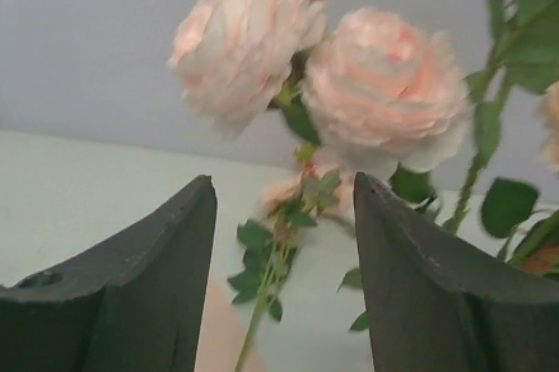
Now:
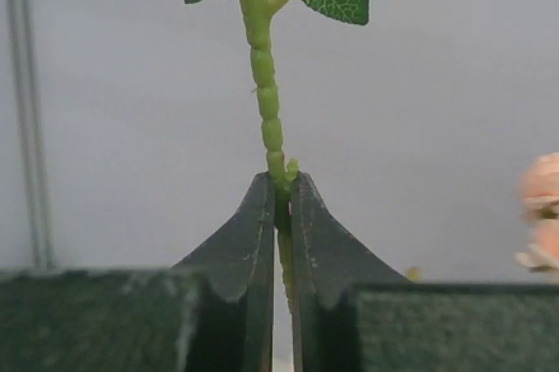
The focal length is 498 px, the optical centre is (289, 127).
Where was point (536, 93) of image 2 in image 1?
out of view
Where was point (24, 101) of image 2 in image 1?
out of view
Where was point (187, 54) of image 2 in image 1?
out of view
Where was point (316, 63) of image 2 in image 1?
out of view
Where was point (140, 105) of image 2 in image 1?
out of view
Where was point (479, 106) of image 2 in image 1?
out of view
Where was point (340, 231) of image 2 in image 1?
on the gripper
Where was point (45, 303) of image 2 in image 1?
on the gripper
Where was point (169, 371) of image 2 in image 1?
on the gripper
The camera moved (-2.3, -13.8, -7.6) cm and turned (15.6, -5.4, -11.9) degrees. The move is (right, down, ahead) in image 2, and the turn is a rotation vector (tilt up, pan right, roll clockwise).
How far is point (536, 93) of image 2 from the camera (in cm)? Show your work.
Same point in image 1: out of view, so can't triangulate
Depth by eye ~ 54.9 cm
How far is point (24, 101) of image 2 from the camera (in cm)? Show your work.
Same point in image 1: out of view, so can't triangulate
Depth by eye ~ 86.1 cm
